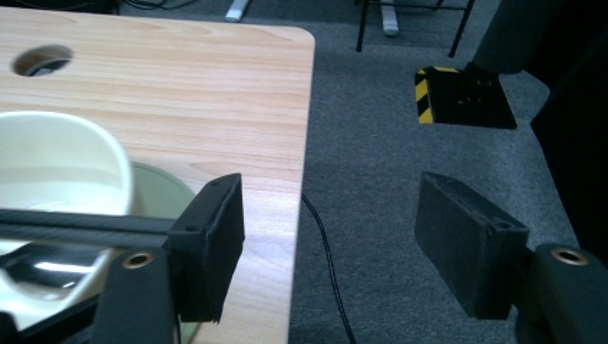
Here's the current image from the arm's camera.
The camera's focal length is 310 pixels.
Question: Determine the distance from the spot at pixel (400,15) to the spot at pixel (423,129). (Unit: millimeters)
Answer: 804 millimeters.

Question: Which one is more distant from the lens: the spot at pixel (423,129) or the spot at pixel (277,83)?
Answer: The spot at pixel (423,129).

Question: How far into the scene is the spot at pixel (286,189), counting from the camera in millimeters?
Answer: 214 millimeters.

